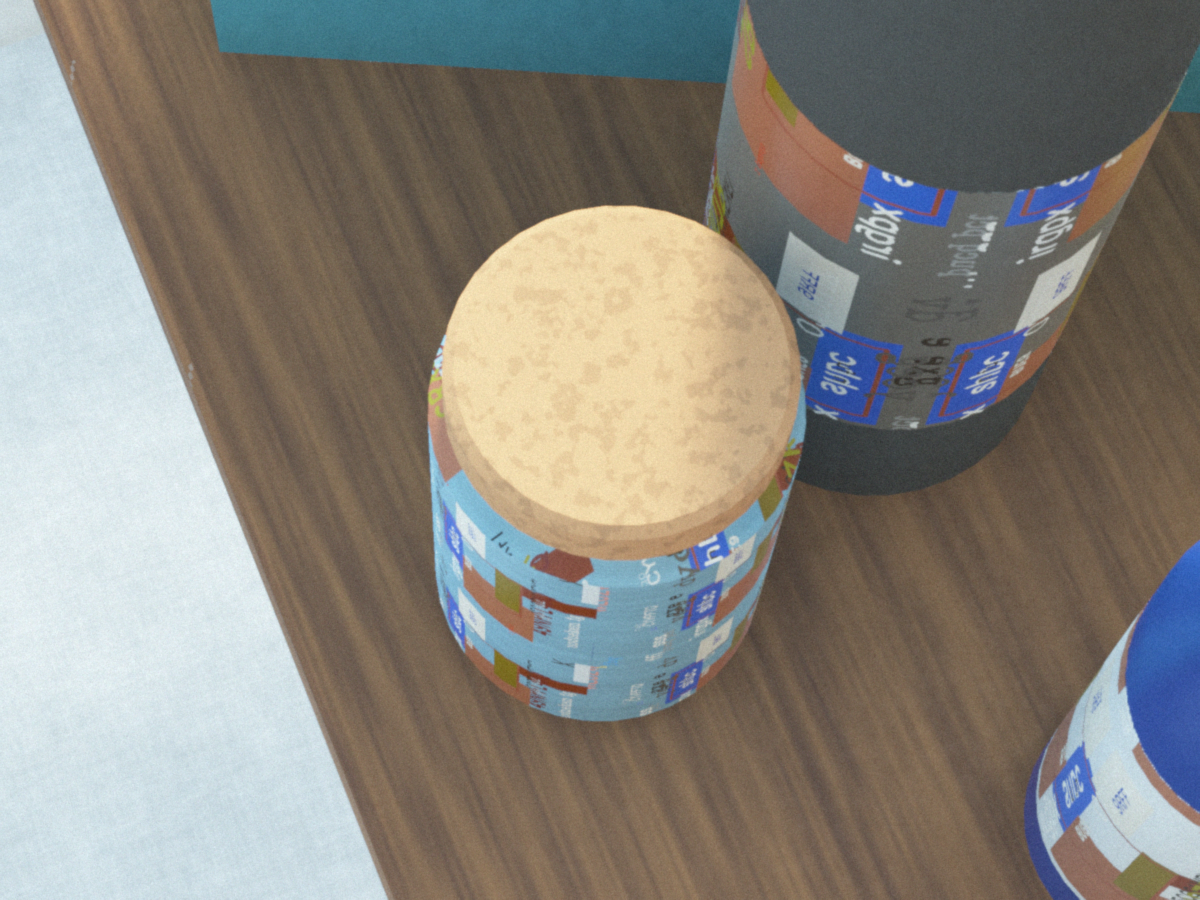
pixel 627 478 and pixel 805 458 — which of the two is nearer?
pixel 627 478

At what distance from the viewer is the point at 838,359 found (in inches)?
22.00

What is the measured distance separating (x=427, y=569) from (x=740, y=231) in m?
0.112

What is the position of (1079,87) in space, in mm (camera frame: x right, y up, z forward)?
(73, 55, 450)

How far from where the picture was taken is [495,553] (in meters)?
0.521

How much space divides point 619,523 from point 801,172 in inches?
2.64

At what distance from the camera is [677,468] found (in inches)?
19.72

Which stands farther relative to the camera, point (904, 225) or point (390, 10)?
point (390, 10)

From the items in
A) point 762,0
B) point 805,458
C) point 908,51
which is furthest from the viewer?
point 805,458

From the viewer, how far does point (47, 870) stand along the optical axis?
1506 mm

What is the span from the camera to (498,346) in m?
0.507

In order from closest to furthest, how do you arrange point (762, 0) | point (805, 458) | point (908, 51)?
point (908, 51) < point (762, 0) < point (805, 458)

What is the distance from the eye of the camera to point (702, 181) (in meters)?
0.647

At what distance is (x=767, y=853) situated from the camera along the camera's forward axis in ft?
1.958

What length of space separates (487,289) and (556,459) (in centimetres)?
3.3

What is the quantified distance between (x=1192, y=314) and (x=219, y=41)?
8.64 inches

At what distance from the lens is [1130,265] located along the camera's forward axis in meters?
0.644

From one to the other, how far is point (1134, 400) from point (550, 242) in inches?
6.80

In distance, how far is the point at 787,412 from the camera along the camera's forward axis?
506mm

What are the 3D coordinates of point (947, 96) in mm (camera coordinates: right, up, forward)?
(53, 54, 454)

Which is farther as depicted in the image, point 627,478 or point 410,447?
point 410,447

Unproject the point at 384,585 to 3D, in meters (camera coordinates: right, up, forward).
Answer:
(-0.044, -0.028, 0.613)

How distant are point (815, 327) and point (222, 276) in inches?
5.83
